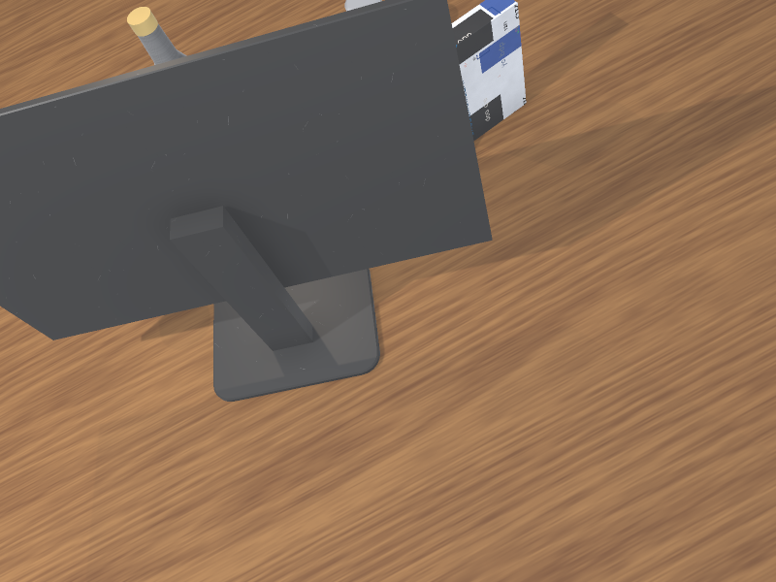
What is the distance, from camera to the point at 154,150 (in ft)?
2.00

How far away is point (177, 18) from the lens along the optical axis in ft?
4.26

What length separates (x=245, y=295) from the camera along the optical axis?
78.2 centimetres

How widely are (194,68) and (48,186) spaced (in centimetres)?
19.7

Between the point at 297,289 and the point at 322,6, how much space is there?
56.2 cm

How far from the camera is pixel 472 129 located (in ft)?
3.23

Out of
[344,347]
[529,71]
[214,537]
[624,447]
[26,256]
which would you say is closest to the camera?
[26,256]

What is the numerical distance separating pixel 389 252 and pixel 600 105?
1.359ft

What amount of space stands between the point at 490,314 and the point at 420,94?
357 mm

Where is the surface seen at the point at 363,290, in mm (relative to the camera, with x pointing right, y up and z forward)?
(-32, 1, 920)

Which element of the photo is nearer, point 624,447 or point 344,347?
point 624,447

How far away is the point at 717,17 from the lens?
3.318ft

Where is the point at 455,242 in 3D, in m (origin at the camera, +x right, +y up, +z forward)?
(0.075, 0.055, 0.788)

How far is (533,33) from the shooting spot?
1.08 m

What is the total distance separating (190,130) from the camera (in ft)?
1.95

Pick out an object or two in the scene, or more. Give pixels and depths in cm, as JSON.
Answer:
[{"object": "box", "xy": [491, 62], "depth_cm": 91.2}]

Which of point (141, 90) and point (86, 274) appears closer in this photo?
point (141, 90)

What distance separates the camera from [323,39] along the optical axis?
0.53m
